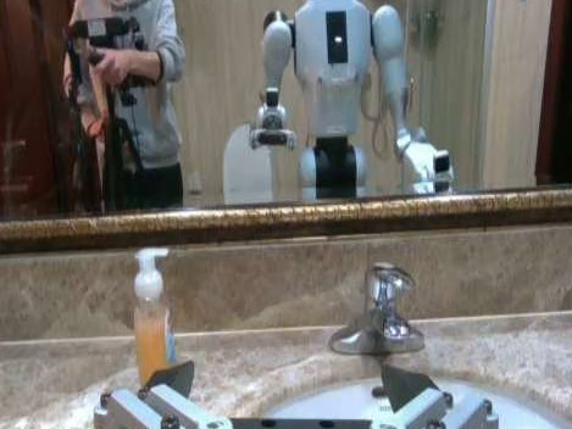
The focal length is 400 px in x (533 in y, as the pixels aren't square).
the surface at [571, 106] ↔ the surface at [514, 167] distance ... 0.29 m
the surface at [537, 167] or the surface at [205, 369] nearer camera ... the surface at [205, 369]
distance from camera to the surface at [546, 104] ... 1.44 m
nearer item, the surface at [514, 167] vs the surface at [286, 408] ... the surface at [286, 408]
farther object (the surface at [28, 412] | the surface at [571, 106]) ... the surface at [571, 106]
Euclidean the surface at [537, 167]–the surface at [28, 412] ... 1.64 m
